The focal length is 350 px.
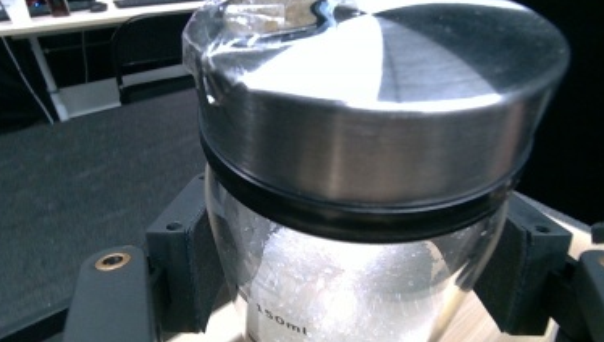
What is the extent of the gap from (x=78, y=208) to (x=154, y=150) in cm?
17.9

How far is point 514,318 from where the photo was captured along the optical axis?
0.08 metres

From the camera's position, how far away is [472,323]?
329 mm

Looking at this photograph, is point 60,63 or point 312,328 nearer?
point 312,328

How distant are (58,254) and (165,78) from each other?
1354 millimetres

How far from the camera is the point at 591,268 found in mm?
64

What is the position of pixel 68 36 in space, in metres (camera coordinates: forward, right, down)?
(1.524, -1.005, -0.581)

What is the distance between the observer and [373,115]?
0.04 m

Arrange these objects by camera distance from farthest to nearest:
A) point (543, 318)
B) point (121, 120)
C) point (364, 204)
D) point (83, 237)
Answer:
point (121, 120) > point (83, 237) > point (543, 318) > point (364, 204)

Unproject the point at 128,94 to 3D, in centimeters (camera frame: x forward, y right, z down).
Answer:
(135.2, -66.4, -29.3)

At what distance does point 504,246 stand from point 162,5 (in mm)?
1892

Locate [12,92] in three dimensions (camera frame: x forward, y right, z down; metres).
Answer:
(1.615, -1.321, -0.357)

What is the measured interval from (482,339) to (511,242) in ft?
0.99

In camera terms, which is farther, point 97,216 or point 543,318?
point 97,216

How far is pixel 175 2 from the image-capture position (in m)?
1.70

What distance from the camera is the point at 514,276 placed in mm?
76

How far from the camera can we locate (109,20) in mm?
1470

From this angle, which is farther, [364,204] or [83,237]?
[83,237]

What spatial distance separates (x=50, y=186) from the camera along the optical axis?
546 millimetres

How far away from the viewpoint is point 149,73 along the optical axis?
1.71 m

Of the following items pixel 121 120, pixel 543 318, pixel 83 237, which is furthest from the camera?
pixel 121 120

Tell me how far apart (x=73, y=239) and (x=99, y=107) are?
1.44 m

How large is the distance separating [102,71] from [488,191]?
192.9 cm
